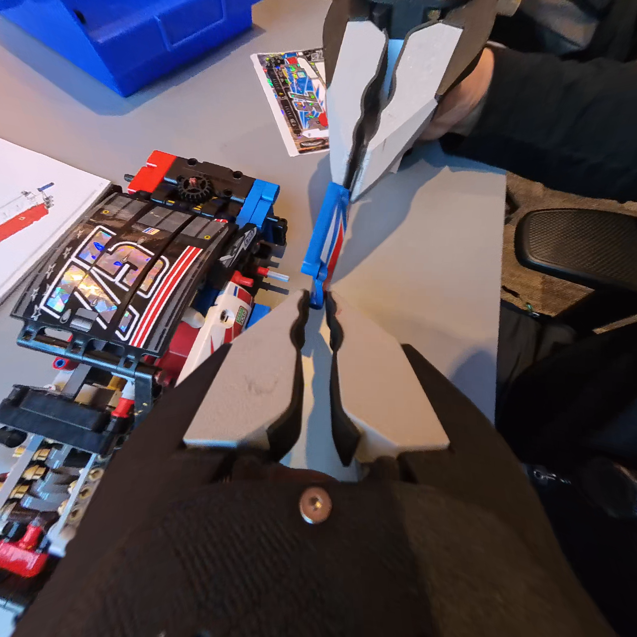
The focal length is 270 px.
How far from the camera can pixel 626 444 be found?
6.38 inches

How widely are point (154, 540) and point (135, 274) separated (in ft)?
0.380

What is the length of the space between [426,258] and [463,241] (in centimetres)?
4.1

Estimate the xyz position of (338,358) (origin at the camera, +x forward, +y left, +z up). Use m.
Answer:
(0.090, -0.007, -0.013)

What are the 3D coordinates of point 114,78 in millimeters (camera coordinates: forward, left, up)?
(238, 182, 214)

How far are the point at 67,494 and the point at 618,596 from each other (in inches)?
11.29

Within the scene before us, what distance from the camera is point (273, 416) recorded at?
0.230ft

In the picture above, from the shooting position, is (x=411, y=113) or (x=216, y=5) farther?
(x=216, y=5)

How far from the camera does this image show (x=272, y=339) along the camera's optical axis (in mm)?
97

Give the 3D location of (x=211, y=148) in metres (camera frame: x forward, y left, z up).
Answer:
(0.250, 0.100, 0.160)

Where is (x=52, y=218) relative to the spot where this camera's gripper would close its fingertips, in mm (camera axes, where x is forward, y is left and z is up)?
(57, 208, 64)

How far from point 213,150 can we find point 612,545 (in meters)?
0.400

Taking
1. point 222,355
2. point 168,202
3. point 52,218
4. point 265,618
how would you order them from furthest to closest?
point 52,218 → point 168,202 → point 222,355 → point 265,618

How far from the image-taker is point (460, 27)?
139 mm

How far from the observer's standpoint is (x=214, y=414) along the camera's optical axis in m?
0.071

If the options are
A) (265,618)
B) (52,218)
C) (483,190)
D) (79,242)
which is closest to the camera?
(265,618)

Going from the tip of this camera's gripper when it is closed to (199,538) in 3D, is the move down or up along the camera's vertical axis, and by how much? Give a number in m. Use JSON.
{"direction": "down", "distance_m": 0.052}

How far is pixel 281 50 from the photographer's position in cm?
31.0

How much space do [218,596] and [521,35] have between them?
101.8 cm

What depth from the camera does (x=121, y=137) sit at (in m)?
0.247

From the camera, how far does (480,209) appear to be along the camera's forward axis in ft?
0.815

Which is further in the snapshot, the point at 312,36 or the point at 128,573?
the point at 312,36

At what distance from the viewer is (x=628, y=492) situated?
147mm

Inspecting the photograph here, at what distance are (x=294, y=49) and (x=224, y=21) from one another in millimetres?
78

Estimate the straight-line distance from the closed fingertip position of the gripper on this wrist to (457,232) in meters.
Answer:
0.162

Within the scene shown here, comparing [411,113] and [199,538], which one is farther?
[411,113]

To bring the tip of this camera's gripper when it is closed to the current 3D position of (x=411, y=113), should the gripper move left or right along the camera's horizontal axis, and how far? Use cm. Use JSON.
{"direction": "right", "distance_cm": 4.8}
